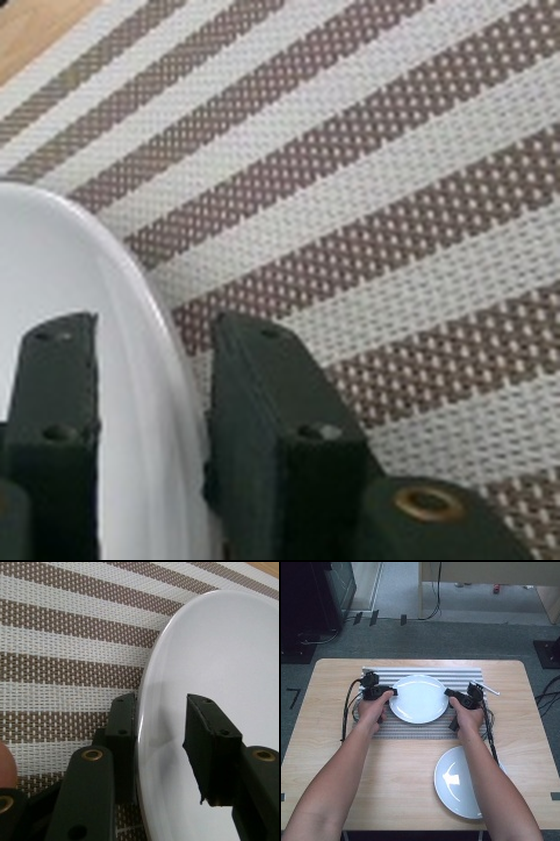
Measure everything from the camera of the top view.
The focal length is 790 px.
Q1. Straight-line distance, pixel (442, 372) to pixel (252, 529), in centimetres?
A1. About 4.4 centimetres.

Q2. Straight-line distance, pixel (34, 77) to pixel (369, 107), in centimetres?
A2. About 11.9 centimetres.

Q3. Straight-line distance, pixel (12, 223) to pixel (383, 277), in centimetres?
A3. About 8.3 centimetres.

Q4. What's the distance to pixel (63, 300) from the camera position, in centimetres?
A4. About 15.7 centimetres.

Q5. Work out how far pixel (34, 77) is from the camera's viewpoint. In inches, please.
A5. About 8.7 inches.

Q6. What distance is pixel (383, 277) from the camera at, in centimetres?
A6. About 12.4 centimetres.

